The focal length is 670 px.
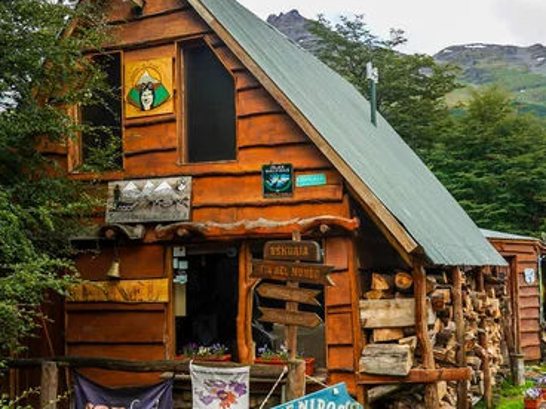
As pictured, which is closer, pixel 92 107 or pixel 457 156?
pixel 92 107

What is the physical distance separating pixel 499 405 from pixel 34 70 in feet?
37.5

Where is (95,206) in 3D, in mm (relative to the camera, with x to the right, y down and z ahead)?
(-2976, 38, 11111)

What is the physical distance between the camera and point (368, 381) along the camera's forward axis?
957cm

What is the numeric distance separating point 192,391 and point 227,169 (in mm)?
3426

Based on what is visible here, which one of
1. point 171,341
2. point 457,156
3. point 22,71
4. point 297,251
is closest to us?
point 297,251

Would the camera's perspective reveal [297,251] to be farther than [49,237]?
No

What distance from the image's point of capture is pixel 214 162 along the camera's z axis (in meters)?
10.8

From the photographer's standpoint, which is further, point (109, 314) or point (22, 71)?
point (109, 314)

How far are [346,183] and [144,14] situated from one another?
4697 mm

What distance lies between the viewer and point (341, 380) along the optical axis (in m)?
9.72

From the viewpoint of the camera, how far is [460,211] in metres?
18.6

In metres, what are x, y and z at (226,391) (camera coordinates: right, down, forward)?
(-0.66, 2.64, 9.45)

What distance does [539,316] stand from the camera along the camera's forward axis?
2306cm

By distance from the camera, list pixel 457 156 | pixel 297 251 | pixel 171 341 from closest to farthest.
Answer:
pixel 297 251, pixel 171 341, pixel 457 156

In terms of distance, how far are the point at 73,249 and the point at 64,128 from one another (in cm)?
215

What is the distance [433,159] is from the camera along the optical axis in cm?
3784

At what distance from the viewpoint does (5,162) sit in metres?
9.42

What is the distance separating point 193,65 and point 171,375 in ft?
16.8

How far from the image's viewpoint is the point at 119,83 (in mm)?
11695

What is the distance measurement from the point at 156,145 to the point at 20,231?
3.39m

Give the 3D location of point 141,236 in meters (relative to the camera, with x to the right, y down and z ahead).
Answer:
(-2.13, 0.52, 10.79)

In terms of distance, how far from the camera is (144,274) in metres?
10.9
